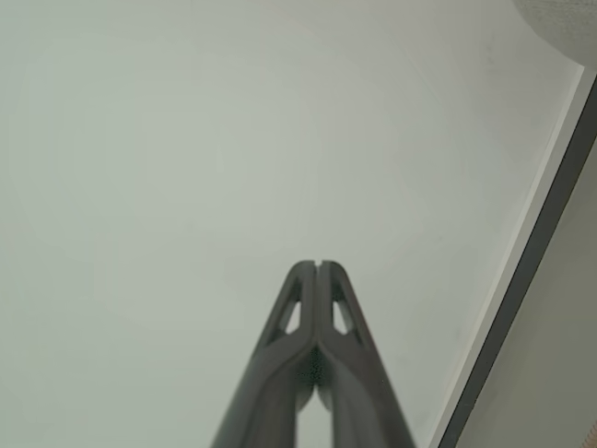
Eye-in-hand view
[request] Quick one: depth of pixel (x=468, y=17) in m?
[reply] It's about 0.591 m away.
[request] What's the z-distance of pixel (x=29, y=152) from the camera in m?
[reply] Estimated at 0.664 m.
[request] How far into the scene is pixel (x=515, y=161), counting from the camera in m?
[reply] Estimated at 0.686 m.
[request] I'd like the distance from the camera to pixel (x=216, y=264). [m]
[reply] About 0.758 m from the camera.
[request] Tell me the distance from the camera to pixel (x=286, y=161). [m]
[reply] Around 0.678 m.
[request] I need the actual distance from pixel (x=468, y=17) to pixel (x=179, y=255), not the on-screen one. [m]
[reply] Around 0.555 m.
